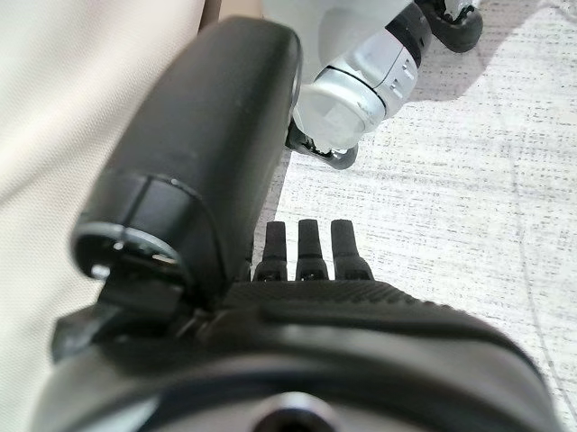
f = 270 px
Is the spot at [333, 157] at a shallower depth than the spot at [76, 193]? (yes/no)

no

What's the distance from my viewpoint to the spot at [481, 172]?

482 mm

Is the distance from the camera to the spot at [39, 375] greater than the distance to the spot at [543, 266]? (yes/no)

no

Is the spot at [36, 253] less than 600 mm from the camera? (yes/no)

yes

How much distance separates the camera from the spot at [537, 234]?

461 mm

